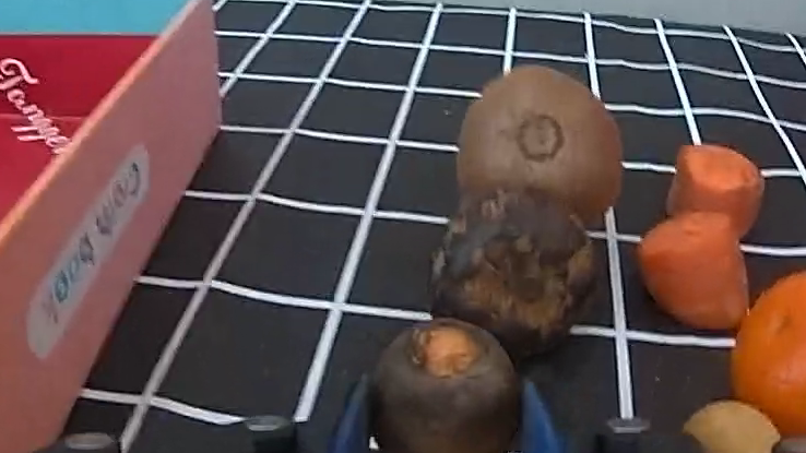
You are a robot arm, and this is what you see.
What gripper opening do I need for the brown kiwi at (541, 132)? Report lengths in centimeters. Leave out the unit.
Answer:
4.6
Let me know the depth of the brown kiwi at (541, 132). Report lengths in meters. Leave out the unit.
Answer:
0.220
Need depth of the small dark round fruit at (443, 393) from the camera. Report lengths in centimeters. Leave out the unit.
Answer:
12.9
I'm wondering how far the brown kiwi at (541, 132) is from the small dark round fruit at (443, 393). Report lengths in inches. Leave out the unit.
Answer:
4.2
